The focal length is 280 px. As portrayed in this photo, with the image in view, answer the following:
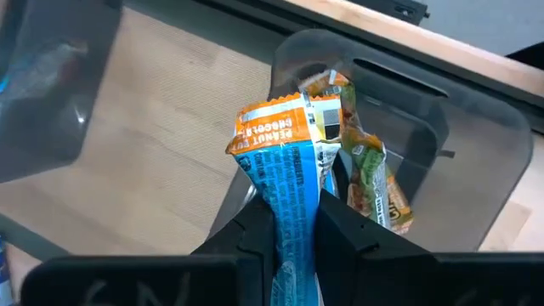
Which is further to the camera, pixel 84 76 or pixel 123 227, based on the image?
pixel 123 227

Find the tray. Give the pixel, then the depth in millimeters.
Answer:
(476, 153), 195 millimeters

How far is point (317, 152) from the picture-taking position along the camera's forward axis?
82 mm

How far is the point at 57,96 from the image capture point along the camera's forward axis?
25.0 cm

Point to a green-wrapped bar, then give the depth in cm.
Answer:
(372,178), 17.1 cm

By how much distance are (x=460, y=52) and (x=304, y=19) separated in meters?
0.117

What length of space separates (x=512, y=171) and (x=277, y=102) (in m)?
0.165

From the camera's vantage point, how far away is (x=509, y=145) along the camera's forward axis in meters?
0.162

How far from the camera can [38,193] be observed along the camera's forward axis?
0.279 metres

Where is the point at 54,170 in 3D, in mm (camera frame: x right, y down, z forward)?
(-216, 20, 275)

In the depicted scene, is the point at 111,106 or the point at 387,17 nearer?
the point at 387,17

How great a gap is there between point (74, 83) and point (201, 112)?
0.118 meters

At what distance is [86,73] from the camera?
24.5 centimetres

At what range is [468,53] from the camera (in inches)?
7.94

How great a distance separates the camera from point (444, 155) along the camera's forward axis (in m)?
0.207

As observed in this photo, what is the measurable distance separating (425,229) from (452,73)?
0.114 m

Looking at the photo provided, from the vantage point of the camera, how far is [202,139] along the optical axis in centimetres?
24.6

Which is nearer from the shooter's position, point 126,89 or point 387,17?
point 387,17

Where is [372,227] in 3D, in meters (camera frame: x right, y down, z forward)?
(0.026, 0.020, 0.071)
